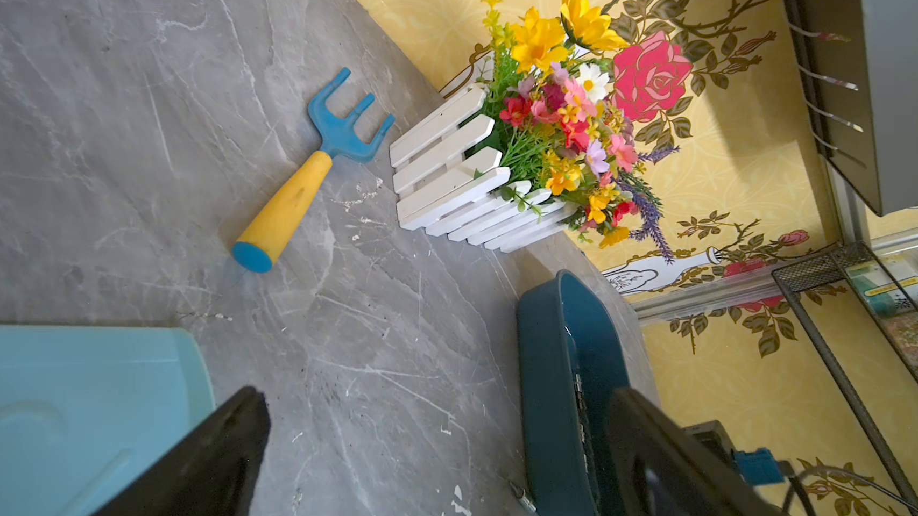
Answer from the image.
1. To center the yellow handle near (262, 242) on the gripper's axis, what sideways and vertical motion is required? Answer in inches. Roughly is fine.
Left by 4 in and down by 1 in
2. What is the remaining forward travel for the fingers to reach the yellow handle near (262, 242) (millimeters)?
119 mm
